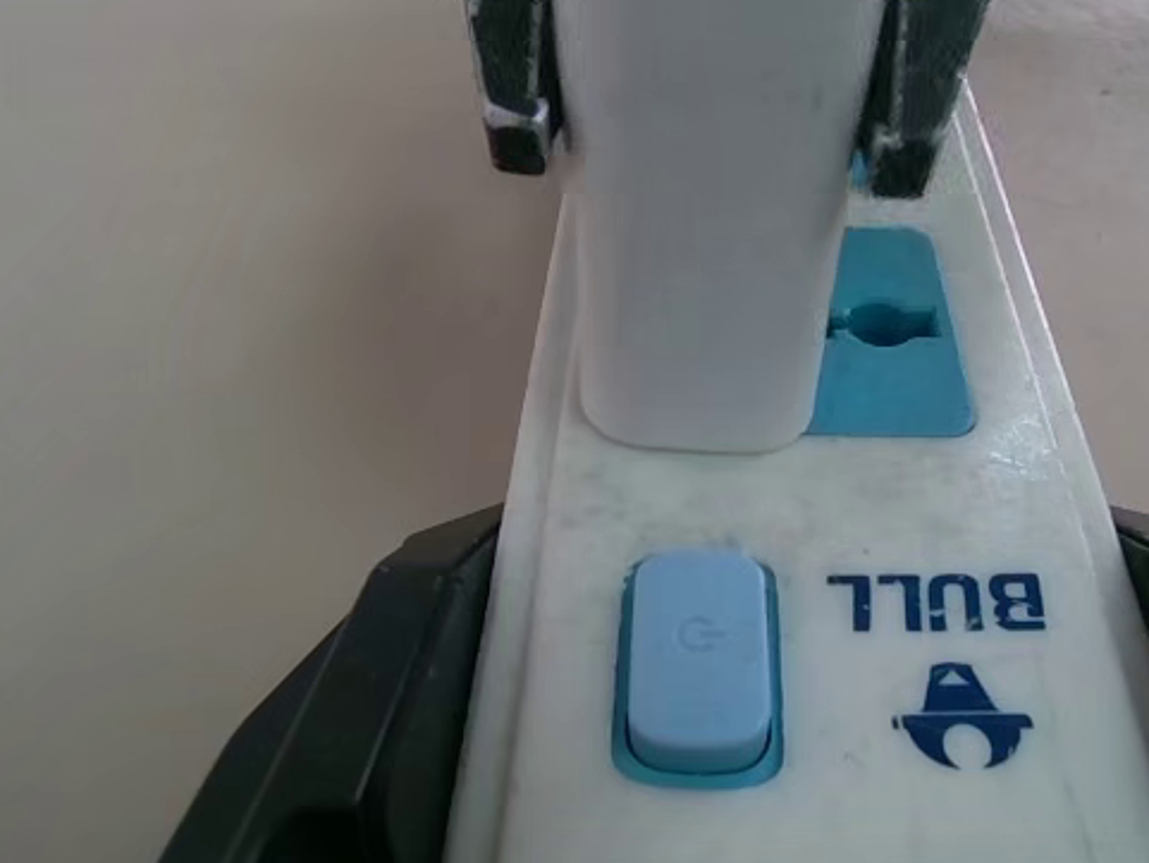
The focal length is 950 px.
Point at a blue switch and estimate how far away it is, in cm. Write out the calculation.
Location: (696, 701)
Edge pixels: (698, 548), (698, 785)
Size in pixels = 785 - 548 = 237 px
Actual size ~ 2.0 cm
Distance from the camera = focal length * actual size / size in pixels = 950 * 2.0 / 237 = 8.0 cm
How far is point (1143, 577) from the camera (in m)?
0.087
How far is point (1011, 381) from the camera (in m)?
0.104
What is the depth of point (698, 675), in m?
0.076
